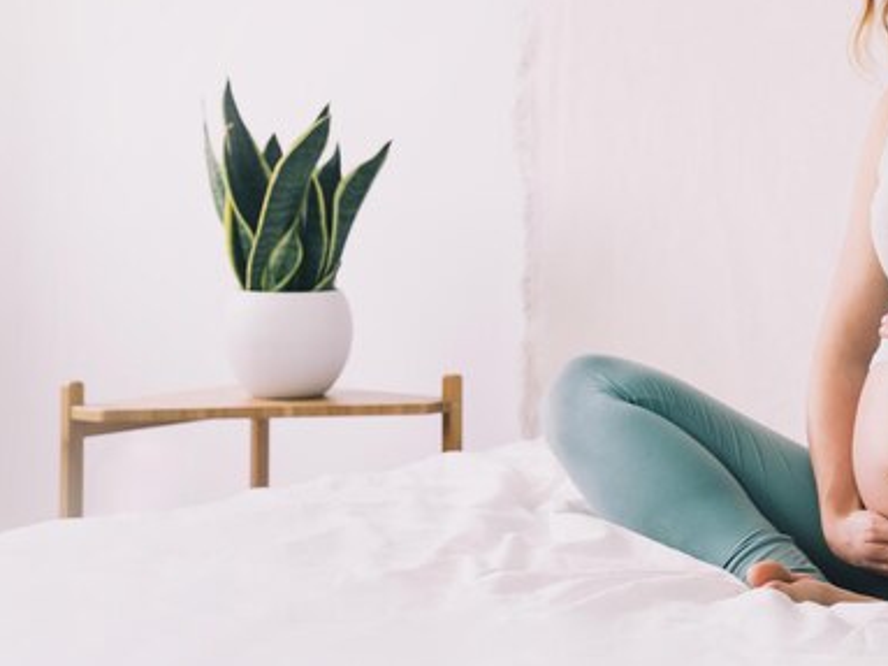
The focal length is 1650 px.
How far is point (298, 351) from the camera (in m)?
2.23
